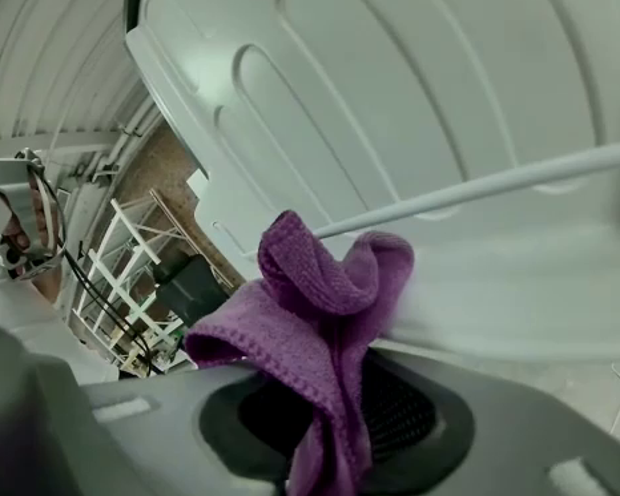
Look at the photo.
Input: Is it the case that point (168,298) is closer to the camera than point (427,374)? Return a boolean.
Output: false
Input: how far between point (252,388) and the cloth located at (321,301)
Give it in inches. No need to be exact. Number only.
Output: 2
Input: Tell me the distance between the camera and point (337,166). Give it in inches. No need to be exact. Number only.
Output: 4
Input: In terms of distance from the camera, does the cloth located at (321,301) exceed point (252,388)? Return a boolean.
Output: true
Input: ok so point (234,254) and point (198,271), which one is further away from the camera in this shot
Output: point (198,271)
Input: How far into the scene is point (311,63), counting from the camera in inches? No need to be exact. Number only.
Output: 3
